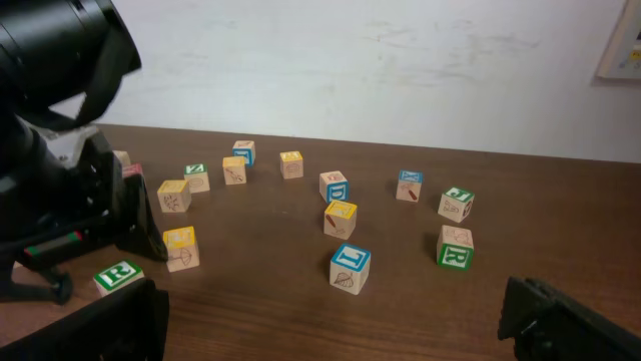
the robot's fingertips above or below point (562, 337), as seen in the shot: above
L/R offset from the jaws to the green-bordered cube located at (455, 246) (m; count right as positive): +0.14
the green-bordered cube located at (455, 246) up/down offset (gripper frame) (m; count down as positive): +0.13
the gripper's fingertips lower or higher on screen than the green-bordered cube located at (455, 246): lower
